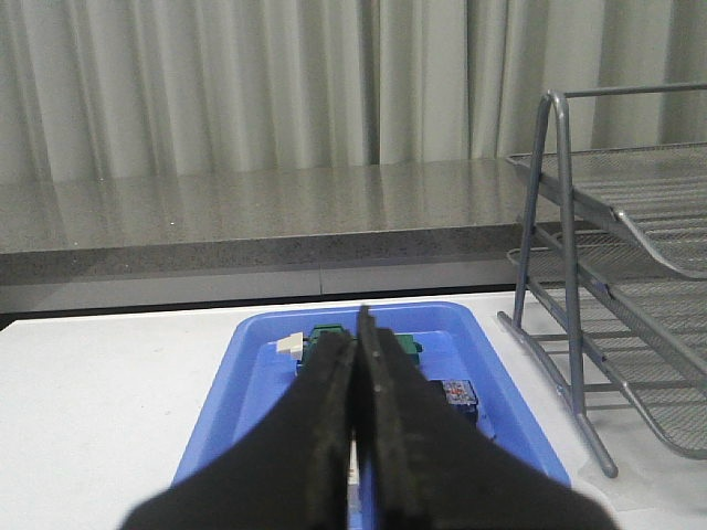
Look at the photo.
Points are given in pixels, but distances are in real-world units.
Question: From point [513, 364], how far is point [550, 32]?
Answer: About 96.6cm apart.

Question: Between point [152, 89] and point [513, 364], which is further from where the shot was taken?
Answer: Point [152, 89] sits farther back.

Question: Note to self: check how much farther point [550, 32] is from the camera than point [444, 343].
Answer: Around 65.7cm, I think.

Question: Point [236, 247] — depth?
Answer: Estimated at 72.3cm.

Question: how far point [512, 75] from point [154, 462]
Answer: Looks like 110.9cm.

Question: how far away is point [154, 462] from the camera in this shot
Answer: Depth: 44.1cm.

